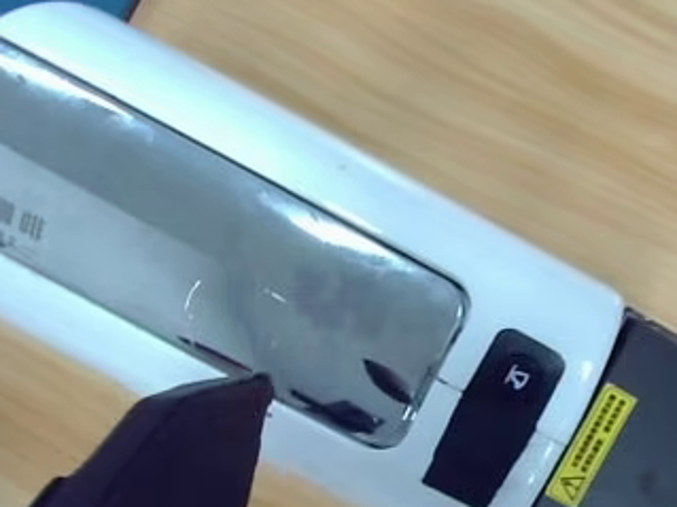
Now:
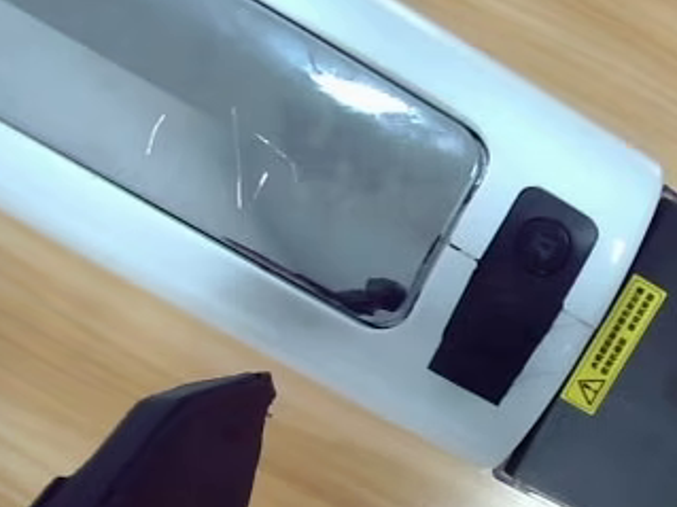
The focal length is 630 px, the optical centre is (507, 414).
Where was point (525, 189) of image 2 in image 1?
[501, 331]
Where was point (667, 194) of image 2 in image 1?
[631, 314]
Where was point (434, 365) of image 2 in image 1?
[427, 480]
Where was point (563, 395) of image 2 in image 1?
[547, 492]
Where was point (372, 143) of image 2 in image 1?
[372, 298]
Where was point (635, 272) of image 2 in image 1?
[606, 383]
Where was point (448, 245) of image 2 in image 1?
[437, 379]
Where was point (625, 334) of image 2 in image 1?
[601, 435]
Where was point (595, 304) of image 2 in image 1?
[565, 424]
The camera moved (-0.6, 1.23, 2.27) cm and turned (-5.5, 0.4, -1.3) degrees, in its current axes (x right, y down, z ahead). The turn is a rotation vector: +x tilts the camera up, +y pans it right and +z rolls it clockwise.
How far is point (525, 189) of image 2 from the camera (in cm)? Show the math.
Match in image 1: (501, 331)
Lens distortion: small
Corrected for the turn = (501, 331) rotated by (5.5, -0.4, 1.3) degrees = (499, 268)
Parallax in y = 268 - 189 = 79 px
Pixels from centre = 268 - 414 = -146 px
Depth = (focal length · move down - pixels from centre · move ahead) / parallax = (630 · 1.23 - (-146) · 2.27) / 79 = (774.9 - (-331.42)) / 79 = 1106.32 / 79 = 14.0 cm
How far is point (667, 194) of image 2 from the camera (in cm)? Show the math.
Match in image 1: (631, 314)
Lens distortion: small
Corrected for the turn = (631, 314) rotated by (5.5, -0.4, 1.3) degrees = (632, 254)
Parallax in y = 254 - 194 = 60 px
Pixels from centre = 254 - 414 = -160 px
Depth = (focal length · move down - pixels from centre · move ahead) / parallax = (630 · 1.23 - (-160) · 2.27) / 60 = (774.9 - (-363.2)) / 60 = 1138.1 / 60 = 19.0 cm
